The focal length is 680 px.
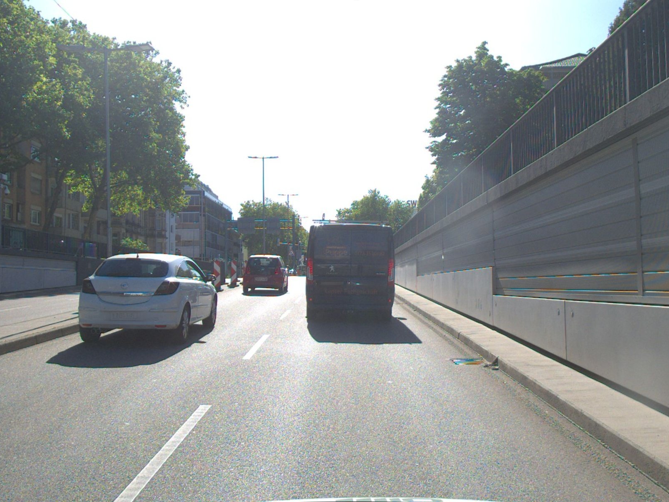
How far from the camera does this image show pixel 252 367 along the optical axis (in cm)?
901

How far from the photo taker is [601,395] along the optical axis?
6.56m

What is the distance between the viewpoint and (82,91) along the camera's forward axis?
42475 millimetres

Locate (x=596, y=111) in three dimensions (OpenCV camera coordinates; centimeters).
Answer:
(320, -162, 816)

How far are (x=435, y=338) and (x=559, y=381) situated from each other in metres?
4.96

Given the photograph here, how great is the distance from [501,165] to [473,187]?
2545 millimetres

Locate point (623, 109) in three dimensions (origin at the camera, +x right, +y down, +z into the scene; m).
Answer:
(2.81, -1.31, 6.49)

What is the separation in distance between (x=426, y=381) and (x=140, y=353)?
4.61m

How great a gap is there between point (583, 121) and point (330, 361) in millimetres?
4645

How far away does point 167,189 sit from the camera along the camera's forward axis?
202 feet

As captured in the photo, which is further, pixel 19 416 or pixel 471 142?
pixel 471 142

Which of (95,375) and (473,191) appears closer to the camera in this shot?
(95,375)

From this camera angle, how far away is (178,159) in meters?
61.1

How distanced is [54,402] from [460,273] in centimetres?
1068

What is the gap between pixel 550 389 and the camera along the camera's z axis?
23.5ft

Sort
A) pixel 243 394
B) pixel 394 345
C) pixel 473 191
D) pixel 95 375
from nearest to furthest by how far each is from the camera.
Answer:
1. pixel 243 394
2. pixel 95 375
3. pixel 394 345
4. pixel 473 191

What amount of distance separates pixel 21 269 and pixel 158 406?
2640 cm

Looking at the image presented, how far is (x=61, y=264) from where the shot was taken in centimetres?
3440

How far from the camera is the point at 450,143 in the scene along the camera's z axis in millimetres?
48782

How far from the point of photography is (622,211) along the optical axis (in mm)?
6902

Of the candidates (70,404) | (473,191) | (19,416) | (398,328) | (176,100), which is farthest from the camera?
(176,100)

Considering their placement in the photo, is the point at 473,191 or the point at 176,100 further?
the point at 176,100

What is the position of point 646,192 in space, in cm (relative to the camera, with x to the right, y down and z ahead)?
(298, -53, 635)
